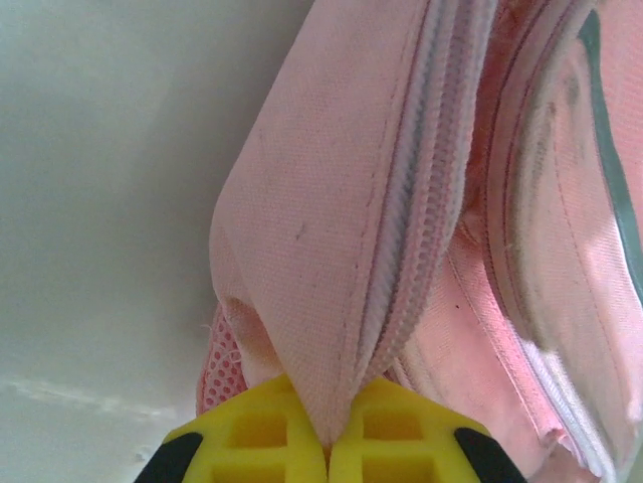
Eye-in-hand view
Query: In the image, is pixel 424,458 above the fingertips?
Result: No.
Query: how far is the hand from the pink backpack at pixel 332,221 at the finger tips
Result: 4.3 centimeters.
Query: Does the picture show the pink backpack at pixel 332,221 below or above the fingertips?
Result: Above.
